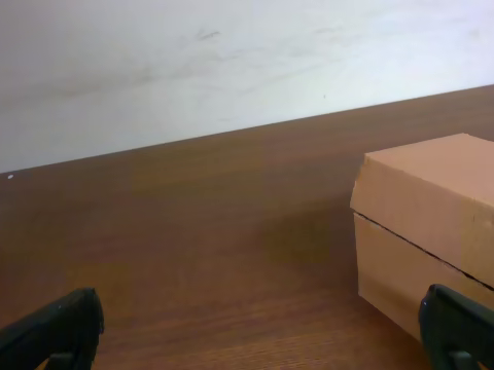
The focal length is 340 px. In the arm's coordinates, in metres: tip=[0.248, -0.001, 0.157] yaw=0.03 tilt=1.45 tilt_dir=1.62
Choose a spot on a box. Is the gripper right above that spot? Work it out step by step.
Box: at (472, 207)
Going straight down, the gripper lands: below the image
Gap right in the image: about 0.100 m
Gap up in the image: about 0.072 m
Image right, in the arm's axes = (cos(yaw), sin(yaw)) = (cos(0.03), sin(0.03)) = (1.000, 0.030)
Image up, in the arm's axes = (-sin(yaw), cos(yaw)) = (-0.030, 1.000)
Move = gap right * image right + gap up * image up = 0.100 * (1.000, 0.030) + 0.072 * (-0.030, 1.000) = (0.098, 0.075) m
Goal = tip + move = (0.248, -0.001) + (0.098, 0.075) = (0.346, 0.074) m
Distance to move = sqrt(0.098^2 + 0.075^2) = 0.123 m
Lined up (within 0.02 m)? 0.123 >= 0.02, so no
